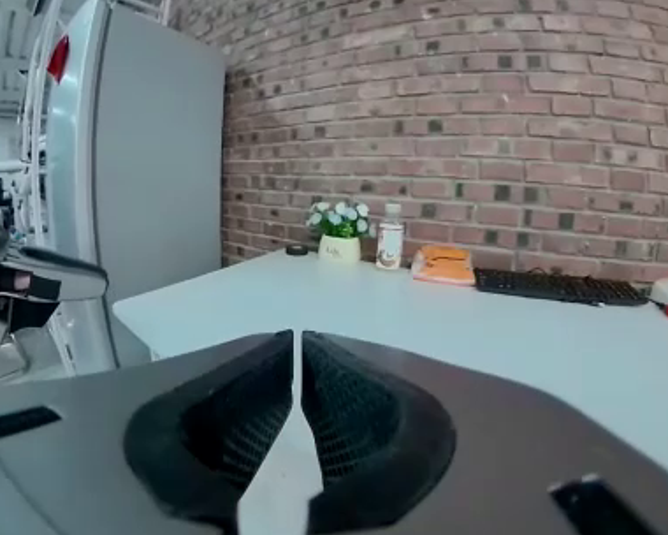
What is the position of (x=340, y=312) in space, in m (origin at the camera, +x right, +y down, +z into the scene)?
(0.012, 0.086, 0.519)

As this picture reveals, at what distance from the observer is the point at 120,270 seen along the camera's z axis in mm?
658

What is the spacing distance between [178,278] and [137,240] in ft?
0.726

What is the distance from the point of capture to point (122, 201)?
2.003 ft

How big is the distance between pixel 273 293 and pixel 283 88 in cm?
72.4

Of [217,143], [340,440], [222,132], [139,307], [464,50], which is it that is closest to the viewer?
[340,440]

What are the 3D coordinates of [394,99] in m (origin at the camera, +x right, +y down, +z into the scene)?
(0.190, -0.477, 0.670)

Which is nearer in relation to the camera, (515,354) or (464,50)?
(515,354)

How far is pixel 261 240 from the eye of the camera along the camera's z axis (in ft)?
3.342

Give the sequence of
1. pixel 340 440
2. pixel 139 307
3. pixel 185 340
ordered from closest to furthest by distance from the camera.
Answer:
pixel 340 440
pixel 185 340
pixel 139 307

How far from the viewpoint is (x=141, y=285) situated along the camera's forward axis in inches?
29.03

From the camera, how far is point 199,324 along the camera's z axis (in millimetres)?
424

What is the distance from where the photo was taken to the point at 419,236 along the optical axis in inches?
30.14

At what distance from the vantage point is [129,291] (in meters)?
0.698

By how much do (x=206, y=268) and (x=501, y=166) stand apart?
3.454ft

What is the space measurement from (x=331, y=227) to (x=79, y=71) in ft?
2.760

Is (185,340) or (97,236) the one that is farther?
(97,236)

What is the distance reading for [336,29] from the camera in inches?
25.79

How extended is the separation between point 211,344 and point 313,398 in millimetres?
326

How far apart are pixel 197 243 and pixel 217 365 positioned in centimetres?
96.7

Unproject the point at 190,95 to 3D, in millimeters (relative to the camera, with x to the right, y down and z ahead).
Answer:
(-492, -577, 708)

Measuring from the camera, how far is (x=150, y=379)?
67 mm

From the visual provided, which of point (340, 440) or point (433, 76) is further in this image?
point (433, 76)
